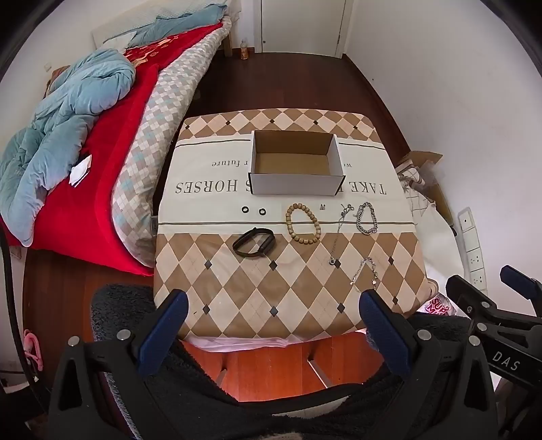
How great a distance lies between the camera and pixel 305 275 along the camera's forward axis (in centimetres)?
36.5

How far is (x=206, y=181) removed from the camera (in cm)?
43.6

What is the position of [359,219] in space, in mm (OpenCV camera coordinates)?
(179, -20, 404)

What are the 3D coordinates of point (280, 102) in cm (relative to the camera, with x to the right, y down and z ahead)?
(5.5, -86.0, 121.6)

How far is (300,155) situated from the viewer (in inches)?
18.26

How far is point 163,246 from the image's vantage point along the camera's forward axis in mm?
379

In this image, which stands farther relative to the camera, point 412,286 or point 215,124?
point 215,124

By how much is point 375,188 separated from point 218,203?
13.98 inches

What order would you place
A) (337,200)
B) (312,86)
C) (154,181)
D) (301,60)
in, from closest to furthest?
(337,200) < (154,181) < (312,86) < (301,60)

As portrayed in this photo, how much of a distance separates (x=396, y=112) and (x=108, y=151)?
1.544m

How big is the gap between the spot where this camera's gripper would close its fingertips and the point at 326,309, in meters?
0.255

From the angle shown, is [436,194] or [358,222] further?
[436,194]

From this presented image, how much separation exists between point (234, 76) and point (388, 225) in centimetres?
169.8

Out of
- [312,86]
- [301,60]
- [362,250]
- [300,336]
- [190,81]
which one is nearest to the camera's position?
[300,336]

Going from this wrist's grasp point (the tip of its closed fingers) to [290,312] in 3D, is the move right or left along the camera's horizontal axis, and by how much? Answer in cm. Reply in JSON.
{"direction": "right", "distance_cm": 3.1}

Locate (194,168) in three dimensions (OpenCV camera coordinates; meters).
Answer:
(-0.184, -0.143, 0.449)

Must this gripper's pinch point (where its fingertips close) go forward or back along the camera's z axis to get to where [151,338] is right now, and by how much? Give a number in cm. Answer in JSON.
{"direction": "back", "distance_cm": 6.4}

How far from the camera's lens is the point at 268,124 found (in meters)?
0.506

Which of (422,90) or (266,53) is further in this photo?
(266,53)

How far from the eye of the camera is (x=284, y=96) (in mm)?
1248

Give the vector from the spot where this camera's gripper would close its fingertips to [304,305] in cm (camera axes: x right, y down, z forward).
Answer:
(5.7, 9.8, 21.4)

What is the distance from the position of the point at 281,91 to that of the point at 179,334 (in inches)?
60.91

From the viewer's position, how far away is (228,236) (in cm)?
38.9

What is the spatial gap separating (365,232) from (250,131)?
1.212 ft

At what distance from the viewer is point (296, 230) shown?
396 millimetres

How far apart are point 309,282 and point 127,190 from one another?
0.465 meters

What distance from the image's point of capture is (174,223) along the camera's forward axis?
15.64 inches
